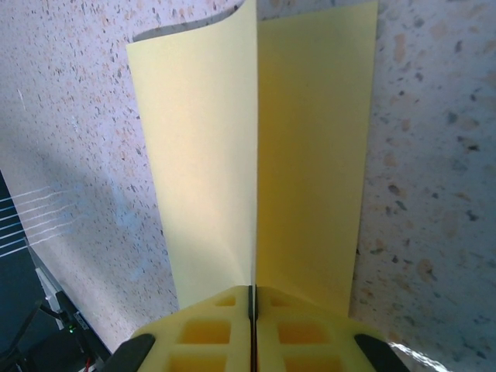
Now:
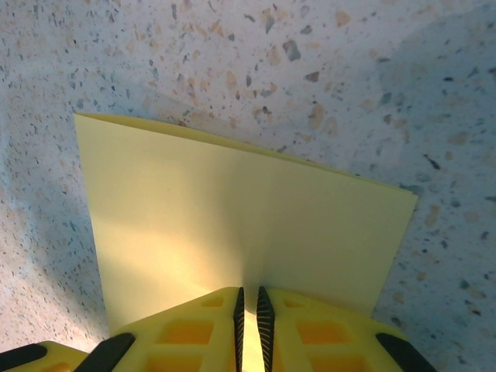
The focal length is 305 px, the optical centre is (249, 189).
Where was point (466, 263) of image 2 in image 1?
[447, 89]
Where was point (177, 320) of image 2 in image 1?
on the gripper
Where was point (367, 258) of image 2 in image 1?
[348, 122]
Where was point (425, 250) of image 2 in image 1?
[402, 92]
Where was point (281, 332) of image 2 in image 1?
on the gripper
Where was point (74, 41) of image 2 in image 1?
[107, 20]
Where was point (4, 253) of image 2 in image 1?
[99, 230]
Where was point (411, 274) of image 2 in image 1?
[395, 127]
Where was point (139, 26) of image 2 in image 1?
out of view
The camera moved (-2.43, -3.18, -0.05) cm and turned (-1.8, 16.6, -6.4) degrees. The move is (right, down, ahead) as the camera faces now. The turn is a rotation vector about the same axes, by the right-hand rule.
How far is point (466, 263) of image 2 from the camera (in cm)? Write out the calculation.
Same point in image 1: (447, 89)
Lens distortion: small
Corrected for the turn = (447, 89) rotated by (1.8, -16.6, 6.4) degrees = (349, 108)
Disparity in y = 108 - 263 = -155 px
Pixels from centre = 108 - 189 = -81 px
Depth = (focal length * move down - pixels from centre * move ahead) / disparity = (305 * (-3.18) - (-81) * (-0.05)) / (-155) = (-969.9 - 4.05) / (-155) = -973.95 / (-155) = 6.3 cm
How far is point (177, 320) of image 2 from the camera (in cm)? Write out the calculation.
Same point in image 1: it moves with the camera, so can't triangulate
Estimated depth: about 6.9 cm
